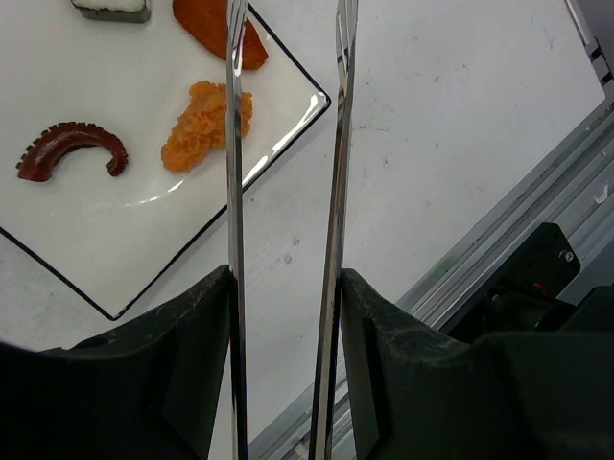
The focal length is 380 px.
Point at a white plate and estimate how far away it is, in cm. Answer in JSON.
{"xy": [107, 232], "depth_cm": 25.1}
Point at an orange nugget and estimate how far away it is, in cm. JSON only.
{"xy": [201, 18], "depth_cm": 23.6}
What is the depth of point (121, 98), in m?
0.243
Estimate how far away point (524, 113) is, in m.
0.346
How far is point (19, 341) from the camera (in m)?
0.257
